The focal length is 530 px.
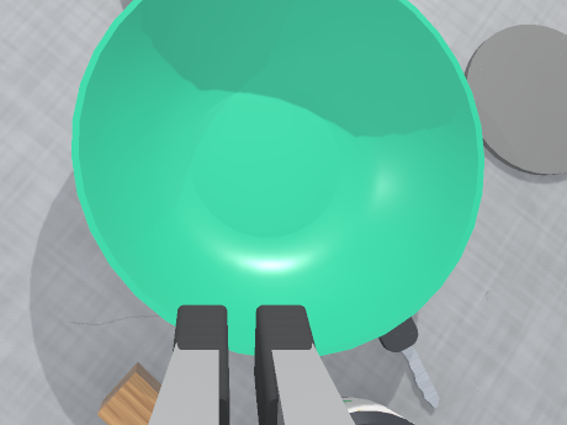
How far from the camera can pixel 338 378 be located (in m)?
0.278

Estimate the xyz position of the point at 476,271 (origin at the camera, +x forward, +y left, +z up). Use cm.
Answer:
(30.2, -10.1, -3.1)

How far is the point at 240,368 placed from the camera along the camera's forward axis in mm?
267

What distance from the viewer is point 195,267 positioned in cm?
25.0

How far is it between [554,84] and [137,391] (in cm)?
28.0

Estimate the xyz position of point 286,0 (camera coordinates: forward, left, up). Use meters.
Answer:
(0.264, -0.001, 0.106)

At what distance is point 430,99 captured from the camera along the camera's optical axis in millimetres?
269

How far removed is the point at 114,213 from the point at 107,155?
27 mm

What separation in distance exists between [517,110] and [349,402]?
0.185m

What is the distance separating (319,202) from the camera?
11.09 inches

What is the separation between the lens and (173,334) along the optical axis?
0.855 feet

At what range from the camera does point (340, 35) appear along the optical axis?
0.274m

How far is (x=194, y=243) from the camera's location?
0.258m

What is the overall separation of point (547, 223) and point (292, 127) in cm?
15.2
